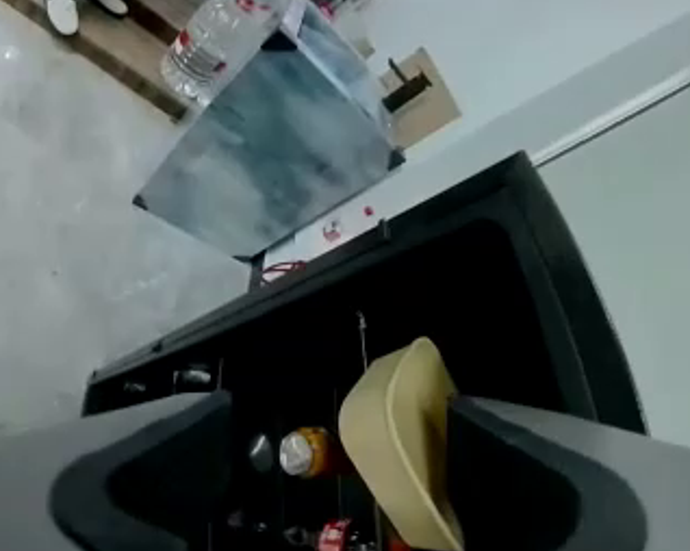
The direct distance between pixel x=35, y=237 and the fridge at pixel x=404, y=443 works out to 107 centimetres.
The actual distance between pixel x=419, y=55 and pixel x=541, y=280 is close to 140 centimetres.
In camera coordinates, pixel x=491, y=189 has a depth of 20 centimetres.
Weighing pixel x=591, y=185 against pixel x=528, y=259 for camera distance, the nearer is pixel x=528, y=259.
